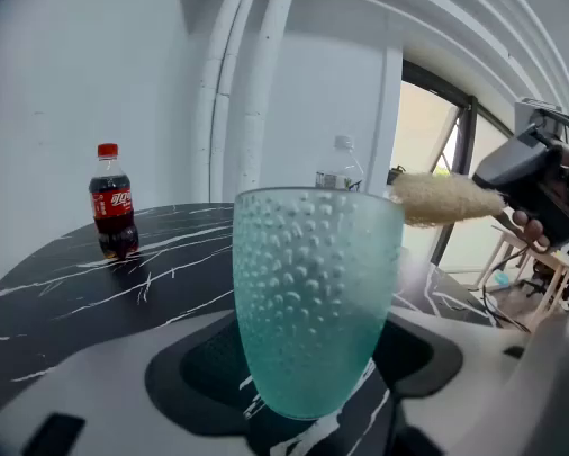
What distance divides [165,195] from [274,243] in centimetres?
87.5

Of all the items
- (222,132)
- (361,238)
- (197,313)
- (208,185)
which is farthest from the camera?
(208,185)

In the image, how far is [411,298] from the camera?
0.18 metres

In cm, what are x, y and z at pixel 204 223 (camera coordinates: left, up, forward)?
(18.0, 1.0, 36.7)

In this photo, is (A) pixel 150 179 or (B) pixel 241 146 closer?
(B) pixel 241 146

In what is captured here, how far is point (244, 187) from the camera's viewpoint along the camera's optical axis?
1.958ft

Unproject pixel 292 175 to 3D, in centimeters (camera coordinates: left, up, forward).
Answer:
(-3.6, 24.0, 75.0)

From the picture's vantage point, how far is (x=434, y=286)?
209mm

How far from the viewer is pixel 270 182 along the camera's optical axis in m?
0.74

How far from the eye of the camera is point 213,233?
32.5 centimetres

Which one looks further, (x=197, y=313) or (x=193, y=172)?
(x=193, y=172)

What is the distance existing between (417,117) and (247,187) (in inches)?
56.80

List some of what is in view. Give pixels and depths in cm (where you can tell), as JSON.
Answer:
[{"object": "clear water bottle", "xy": [341, 164]}, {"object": "small cola bottle", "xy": [113, 203]}, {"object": "tan loofah-like scrubber", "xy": [441, 198]}, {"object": "teal dimpled cup", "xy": [314, 302], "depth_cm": 4.9}]

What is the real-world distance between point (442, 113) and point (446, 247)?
122.1 cm

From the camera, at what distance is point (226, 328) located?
0.211 ft

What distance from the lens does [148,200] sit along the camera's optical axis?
2.231ft

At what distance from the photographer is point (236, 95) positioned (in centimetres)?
50.4

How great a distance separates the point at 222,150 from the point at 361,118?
25.33 inches
